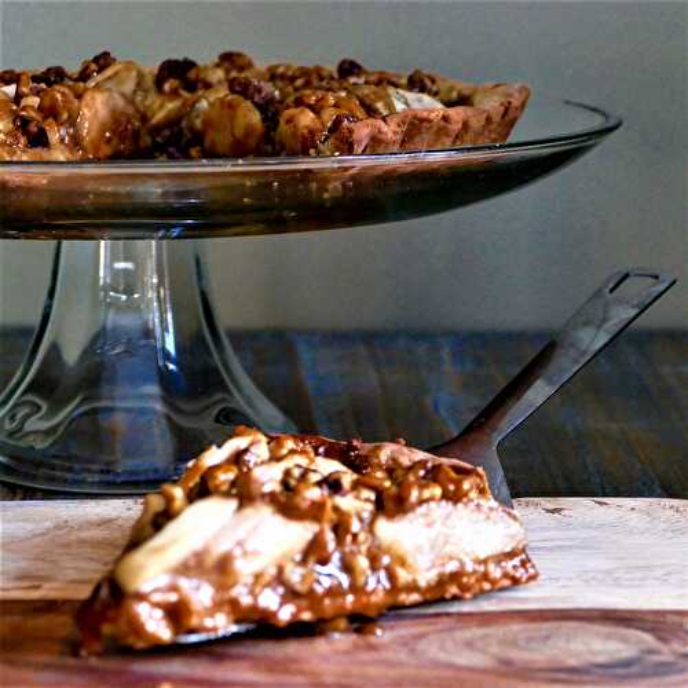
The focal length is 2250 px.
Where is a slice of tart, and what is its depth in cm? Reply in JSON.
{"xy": [304, 540], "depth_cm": 55.5}
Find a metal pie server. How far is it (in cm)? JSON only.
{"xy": [530, 388], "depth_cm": 66.4}
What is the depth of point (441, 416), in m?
0.783
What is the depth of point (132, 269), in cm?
73.9
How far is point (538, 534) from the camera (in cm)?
61.9
